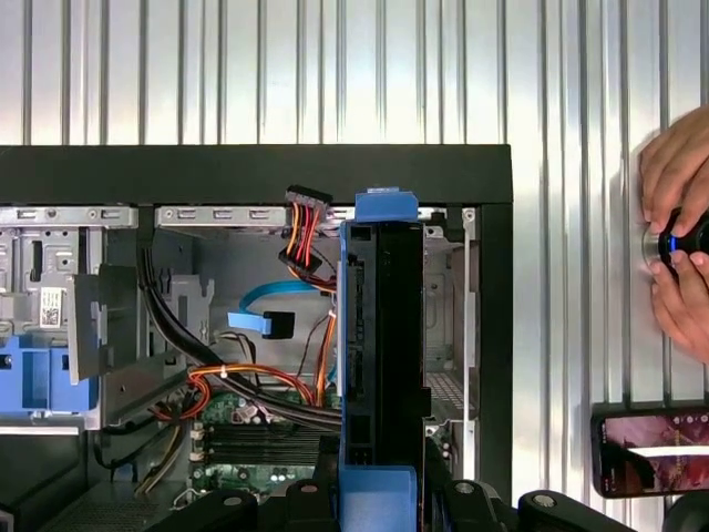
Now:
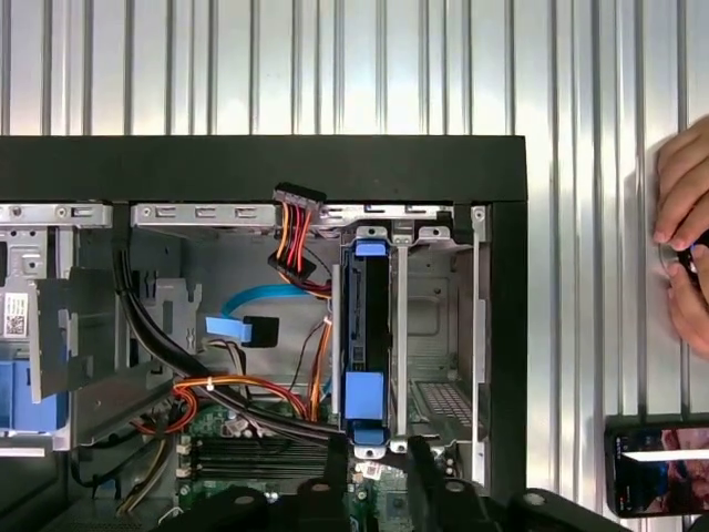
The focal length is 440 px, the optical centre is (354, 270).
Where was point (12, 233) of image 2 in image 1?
[47, 233]
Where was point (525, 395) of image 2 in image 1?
[511, 378]
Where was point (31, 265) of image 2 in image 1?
[64, 262]
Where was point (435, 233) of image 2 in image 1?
[430, 232]
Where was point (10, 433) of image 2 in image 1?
[46, 414]
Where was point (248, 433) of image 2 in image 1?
[257, 420]
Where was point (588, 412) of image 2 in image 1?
[576, 401]
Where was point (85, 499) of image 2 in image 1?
[104, 482]
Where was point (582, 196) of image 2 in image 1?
[569, 196]
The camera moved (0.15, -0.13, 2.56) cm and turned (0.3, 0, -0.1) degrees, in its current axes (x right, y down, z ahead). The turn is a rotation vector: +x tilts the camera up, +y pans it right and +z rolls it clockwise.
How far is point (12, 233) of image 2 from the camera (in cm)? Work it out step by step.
Match in image 1: (47, 233)
Lens distortion: small
Without the rotation = (47, 233) rotated by (-0.3, 0, 0.1) degrees = (47, 235)
Parallax in x = 47 - 12 = 35 px
Pixels from centre = 47 - 354 = -307 px
Depth = (focal length × move right - pixels from centre × move ahead) / parallax = (440 × 0.15 - (-307) × 2.56) / 35 = (66 - (-785.92)) / 35 = 851.92 / 35 = 24.3 cm
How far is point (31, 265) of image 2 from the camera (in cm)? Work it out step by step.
Match in image 1: (64, 262)
Lens distortion: small
Without the rotation = (64, 262) rotated by (-0.3, 0, 0.1) degrees = (64, 264)
Parallax in x = 64 - 31 = 33 px
Pixels from centre = 64 - 354 = -290 px
Depth = (focal length × move right - pixels from centre × move ahead) / parallax = (440 × 0.15 - (-290) × 2.56) / 33 = (66 - (-742.4)) / 33 = 808.4 / 33 = 24.5 cm
